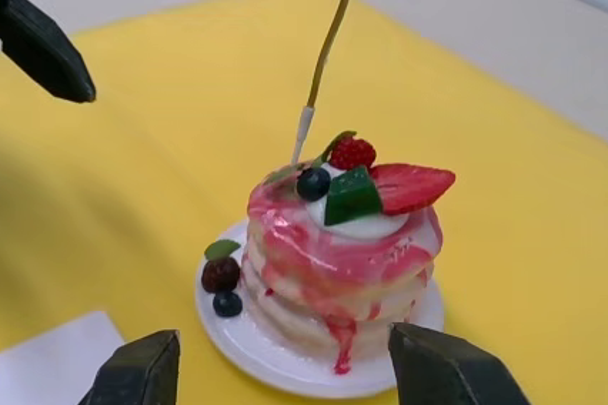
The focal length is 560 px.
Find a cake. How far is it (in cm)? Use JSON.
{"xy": [344, 231], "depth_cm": 21.9}
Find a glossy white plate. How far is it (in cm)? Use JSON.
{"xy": [249, 345], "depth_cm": 25.6}
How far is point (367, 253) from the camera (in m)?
0.218
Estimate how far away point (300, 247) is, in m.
0.223
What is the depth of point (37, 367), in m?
0.253
